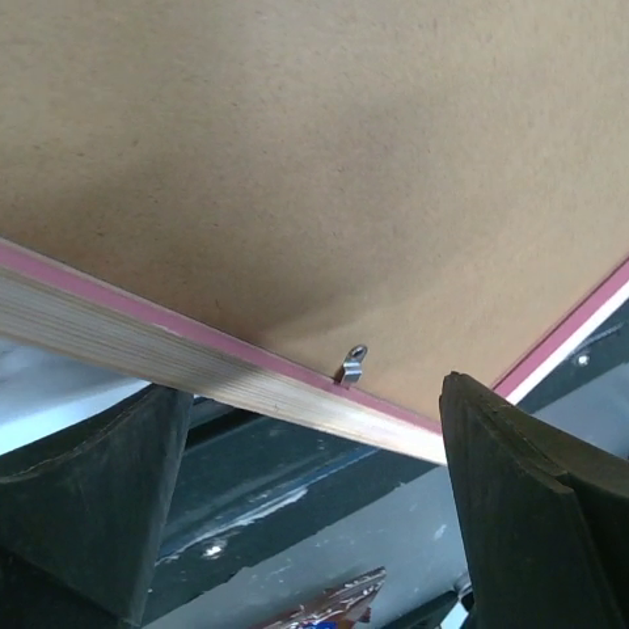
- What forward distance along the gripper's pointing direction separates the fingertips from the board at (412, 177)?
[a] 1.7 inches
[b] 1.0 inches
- a
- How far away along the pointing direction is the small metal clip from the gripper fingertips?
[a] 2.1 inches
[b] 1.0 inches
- b
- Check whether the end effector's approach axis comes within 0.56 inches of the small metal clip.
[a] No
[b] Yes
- a
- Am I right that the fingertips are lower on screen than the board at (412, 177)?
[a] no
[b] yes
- b
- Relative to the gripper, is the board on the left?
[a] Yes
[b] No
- b
